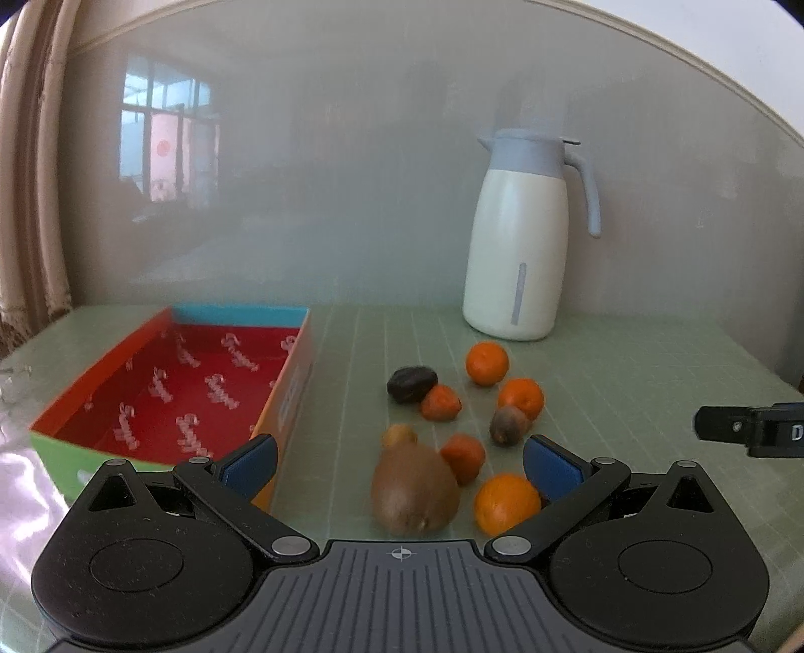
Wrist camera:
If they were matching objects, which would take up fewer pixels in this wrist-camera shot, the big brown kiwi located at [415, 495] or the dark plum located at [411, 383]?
the dark plum
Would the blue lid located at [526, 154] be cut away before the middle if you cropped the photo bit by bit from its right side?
yes
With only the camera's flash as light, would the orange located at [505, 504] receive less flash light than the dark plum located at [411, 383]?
no
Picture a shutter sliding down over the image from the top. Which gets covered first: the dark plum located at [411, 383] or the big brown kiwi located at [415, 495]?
the dark plum
